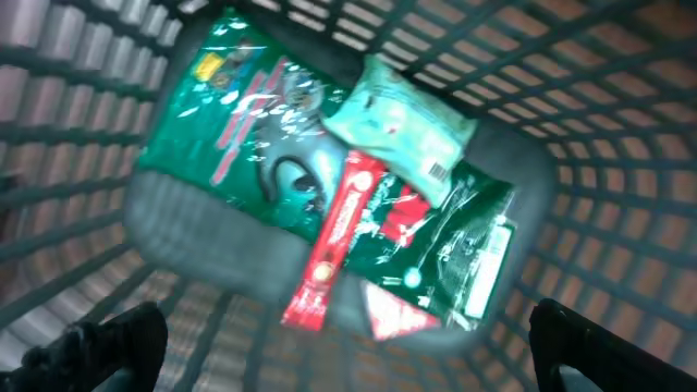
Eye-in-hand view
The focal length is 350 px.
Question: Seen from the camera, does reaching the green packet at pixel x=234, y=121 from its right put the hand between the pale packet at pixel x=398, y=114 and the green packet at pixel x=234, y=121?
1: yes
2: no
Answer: 1

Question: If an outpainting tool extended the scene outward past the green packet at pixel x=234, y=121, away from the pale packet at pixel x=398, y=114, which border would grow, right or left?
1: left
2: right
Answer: 1

